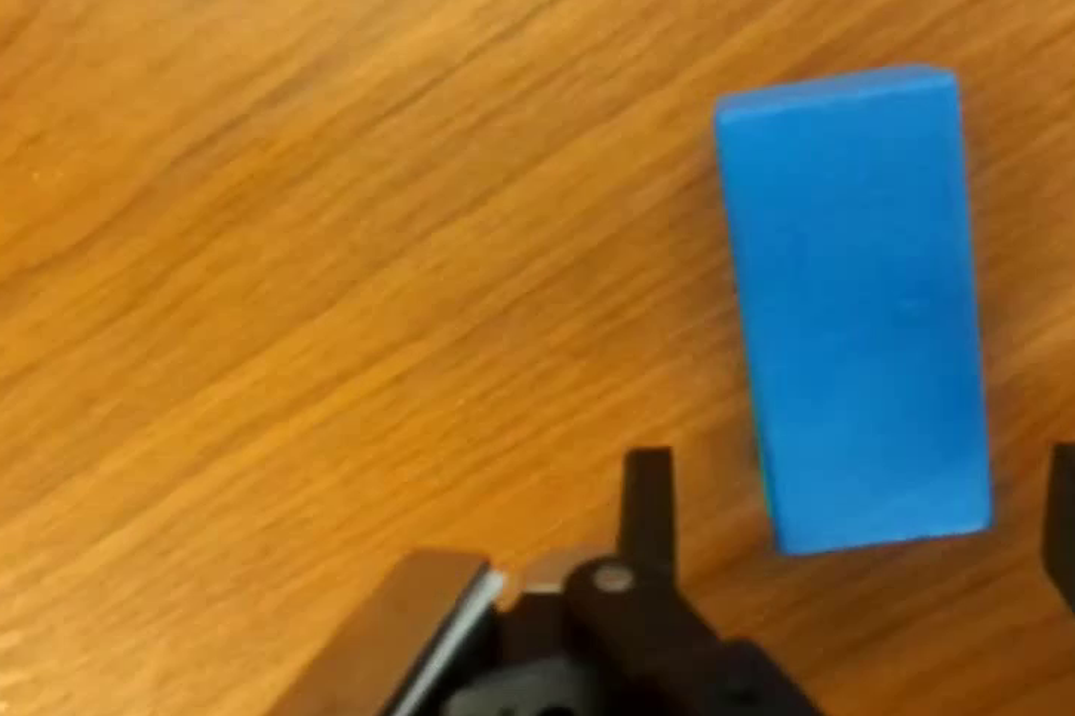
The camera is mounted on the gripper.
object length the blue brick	6.8 cm
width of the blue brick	3.2 cm
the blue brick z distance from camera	15.2 cm
